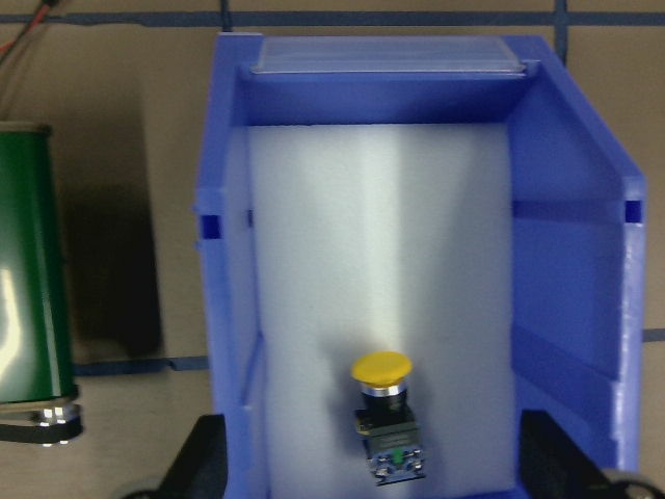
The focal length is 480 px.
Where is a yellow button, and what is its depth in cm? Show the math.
Pixel: (379, 369)
Edges: (351, 369), (410, 369)
Size in pixels = 410 - 351 = 59 px
Physical size ≈ 3.8 cm
Distance from the camera = focal length * physical size / size in pixels = 480 * 3.8 / 59 = 30.9 cm
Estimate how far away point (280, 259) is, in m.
0.319
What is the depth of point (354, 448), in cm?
33.5
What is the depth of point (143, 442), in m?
0.355
